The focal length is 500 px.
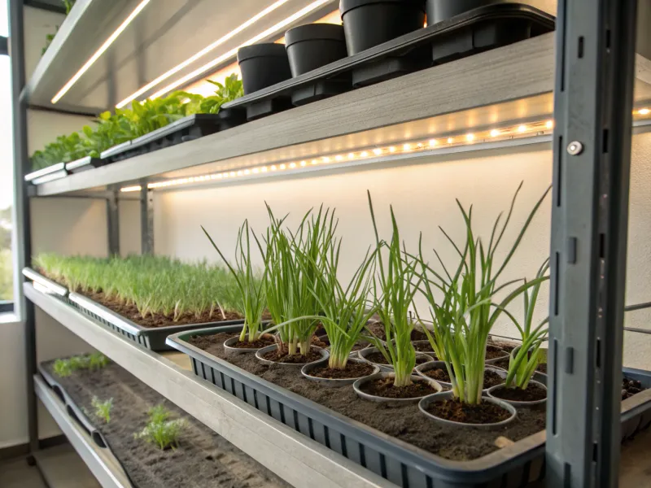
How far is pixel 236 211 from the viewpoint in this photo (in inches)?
80.0

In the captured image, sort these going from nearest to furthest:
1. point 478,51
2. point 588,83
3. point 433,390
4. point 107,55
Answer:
point 588,83, point 478,51, point 433,390, point 107,55

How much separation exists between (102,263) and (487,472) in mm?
1919

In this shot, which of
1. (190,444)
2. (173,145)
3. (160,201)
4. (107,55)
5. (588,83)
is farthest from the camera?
(160,201)

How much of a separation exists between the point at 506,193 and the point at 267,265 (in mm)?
541

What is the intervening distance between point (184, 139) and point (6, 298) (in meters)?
2.24

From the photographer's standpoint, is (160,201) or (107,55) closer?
(107,55)

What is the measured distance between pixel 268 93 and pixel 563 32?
49 centimetres

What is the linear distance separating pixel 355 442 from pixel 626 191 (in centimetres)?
36

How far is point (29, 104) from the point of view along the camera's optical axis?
102 inches

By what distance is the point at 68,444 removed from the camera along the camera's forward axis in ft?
8.70

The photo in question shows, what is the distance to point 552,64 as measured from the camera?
1.37 feet

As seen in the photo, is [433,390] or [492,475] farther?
[433,390]

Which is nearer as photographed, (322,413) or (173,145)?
(322,413)

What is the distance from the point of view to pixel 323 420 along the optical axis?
0.57m

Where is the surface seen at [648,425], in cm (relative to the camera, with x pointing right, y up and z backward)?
(43, -24, -67)

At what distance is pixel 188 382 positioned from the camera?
86cm

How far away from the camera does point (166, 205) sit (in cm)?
258

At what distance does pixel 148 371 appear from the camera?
1.04 meters

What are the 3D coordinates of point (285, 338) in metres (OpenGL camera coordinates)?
(-0.07, -0.17, -0.92)

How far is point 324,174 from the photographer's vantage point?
61.9 inches

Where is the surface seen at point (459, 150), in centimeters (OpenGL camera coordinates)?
(31, 21, -115)

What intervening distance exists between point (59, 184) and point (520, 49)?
1926 millimetres
